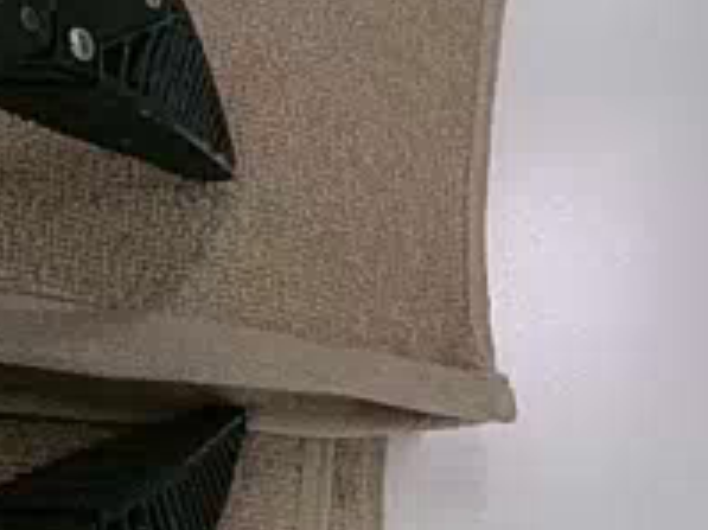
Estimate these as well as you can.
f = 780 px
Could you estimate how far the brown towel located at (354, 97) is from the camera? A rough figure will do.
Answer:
25 centimeters
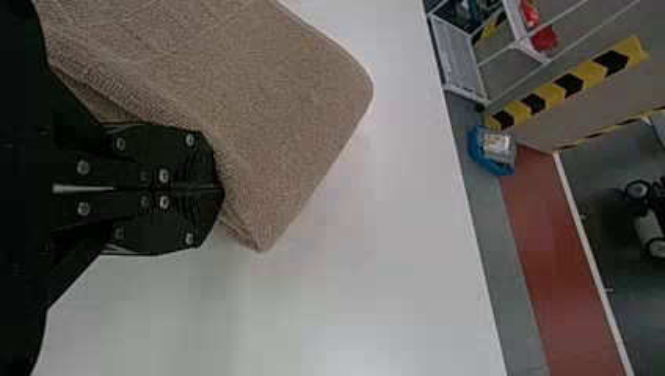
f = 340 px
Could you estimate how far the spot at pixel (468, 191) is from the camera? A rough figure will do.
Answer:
181 centimeters
